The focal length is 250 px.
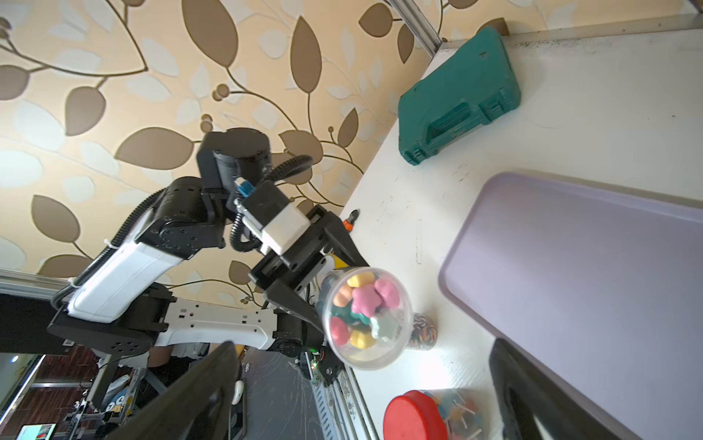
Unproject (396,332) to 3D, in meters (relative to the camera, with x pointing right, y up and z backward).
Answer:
(0.027, -0.076, -0.173)

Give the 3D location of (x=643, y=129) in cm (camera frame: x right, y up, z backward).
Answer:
(35.0, 9.7, -30.0)

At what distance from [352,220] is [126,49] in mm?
600

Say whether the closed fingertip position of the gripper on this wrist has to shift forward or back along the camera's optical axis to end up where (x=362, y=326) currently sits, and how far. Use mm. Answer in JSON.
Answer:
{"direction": "forward", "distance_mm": 80}

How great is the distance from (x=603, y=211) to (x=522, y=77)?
0.275 m

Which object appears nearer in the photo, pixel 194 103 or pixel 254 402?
pixel 194 103

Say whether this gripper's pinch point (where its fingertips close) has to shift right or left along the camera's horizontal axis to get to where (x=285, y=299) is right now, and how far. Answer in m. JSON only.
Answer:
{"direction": "left", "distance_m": 0.068}

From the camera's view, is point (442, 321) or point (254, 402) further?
point (254, 402)

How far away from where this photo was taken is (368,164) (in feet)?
2.661

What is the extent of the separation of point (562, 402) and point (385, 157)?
65.3 cm

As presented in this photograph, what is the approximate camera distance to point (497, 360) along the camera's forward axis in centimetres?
8.9

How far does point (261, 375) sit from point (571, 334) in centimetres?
85.0

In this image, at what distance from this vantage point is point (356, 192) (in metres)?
0.743

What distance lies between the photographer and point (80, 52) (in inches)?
19.11

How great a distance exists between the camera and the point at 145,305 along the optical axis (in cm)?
41.0

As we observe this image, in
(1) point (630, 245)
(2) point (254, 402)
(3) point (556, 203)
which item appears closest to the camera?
(1) point (630, 245)

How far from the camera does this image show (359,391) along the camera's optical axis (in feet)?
1.615

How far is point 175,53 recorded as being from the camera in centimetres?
53.4

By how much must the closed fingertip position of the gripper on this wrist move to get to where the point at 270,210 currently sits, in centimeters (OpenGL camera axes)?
(-6.6, 5.4, -8.8)

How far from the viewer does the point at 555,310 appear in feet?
0.989

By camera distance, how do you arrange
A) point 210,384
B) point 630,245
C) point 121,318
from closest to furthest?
point 210,384, point 630,245, point 121,318

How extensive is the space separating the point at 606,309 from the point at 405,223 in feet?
1.092

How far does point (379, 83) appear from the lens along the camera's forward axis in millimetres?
721

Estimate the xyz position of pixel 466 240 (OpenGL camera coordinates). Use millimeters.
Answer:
(188, -40, -424)

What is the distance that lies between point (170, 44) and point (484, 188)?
2.285 feet

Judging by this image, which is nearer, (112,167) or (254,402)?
(112,167)

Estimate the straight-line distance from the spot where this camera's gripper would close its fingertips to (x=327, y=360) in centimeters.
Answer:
53.7
